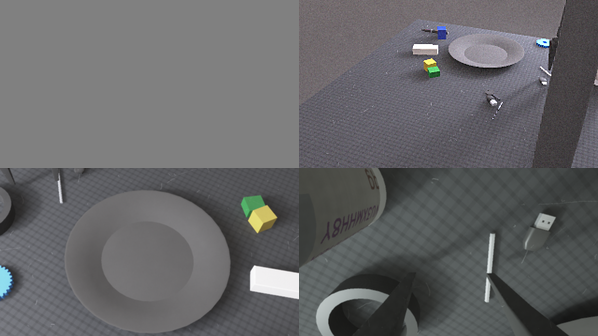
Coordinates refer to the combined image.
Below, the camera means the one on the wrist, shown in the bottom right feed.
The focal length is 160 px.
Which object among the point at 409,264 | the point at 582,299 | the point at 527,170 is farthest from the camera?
the point at 582,299

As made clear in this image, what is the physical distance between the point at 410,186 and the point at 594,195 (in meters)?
0.15

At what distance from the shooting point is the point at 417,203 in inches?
5.05

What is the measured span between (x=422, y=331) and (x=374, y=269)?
9.7cm

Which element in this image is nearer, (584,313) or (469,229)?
(469,229)

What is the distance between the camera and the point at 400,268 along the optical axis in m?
0.15

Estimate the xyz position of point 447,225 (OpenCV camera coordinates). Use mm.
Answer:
(-1, -23, 137)

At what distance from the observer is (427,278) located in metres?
0.16

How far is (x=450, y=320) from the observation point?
18.3 centimetres

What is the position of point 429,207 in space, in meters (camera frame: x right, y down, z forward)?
(-0.016, -0.037, 0.130)

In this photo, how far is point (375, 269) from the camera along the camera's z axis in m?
0.15

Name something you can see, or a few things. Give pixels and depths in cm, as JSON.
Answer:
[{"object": "plug", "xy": [538, 233], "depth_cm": 13.7}]

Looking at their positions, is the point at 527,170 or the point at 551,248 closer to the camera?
the point at 527,170

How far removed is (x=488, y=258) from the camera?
0.15 m

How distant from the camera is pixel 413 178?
0.12 m

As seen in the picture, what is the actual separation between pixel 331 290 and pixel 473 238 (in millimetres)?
154

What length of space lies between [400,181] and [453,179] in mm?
41

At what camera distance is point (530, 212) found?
138 mm
